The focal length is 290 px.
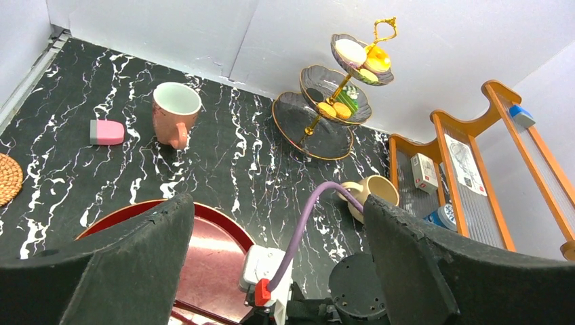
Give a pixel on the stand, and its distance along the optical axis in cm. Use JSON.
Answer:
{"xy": [335, 95], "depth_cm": 69.1}

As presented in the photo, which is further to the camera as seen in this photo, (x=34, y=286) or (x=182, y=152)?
(x=182, y=152)

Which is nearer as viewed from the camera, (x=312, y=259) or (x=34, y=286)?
(x=34, y=286)

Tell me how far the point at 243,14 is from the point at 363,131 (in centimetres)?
48.6

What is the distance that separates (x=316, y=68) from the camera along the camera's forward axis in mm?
724

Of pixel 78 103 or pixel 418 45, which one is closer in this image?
pixel 78 103

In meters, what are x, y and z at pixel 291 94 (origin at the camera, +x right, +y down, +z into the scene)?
(0.025, -0.194, 0.802)

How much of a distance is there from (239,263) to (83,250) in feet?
1.438

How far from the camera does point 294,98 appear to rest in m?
0.800

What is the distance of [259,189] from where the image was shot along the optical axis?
23.75 inches

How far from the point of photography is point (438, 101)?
0.900 meters

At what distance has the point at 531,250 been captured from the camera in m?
0.736

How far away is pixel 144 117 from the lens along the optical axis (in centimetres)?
58.7

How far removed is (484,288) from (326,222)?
0.579m

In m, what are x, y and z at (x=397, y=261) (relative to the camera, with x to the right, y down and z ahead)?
(0.041, 0.035, 0.105)

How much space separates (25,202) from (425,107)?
98.5 centimetres

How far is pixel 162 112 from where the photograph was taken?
0.495m

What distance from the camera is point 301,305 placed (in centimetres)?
30.2
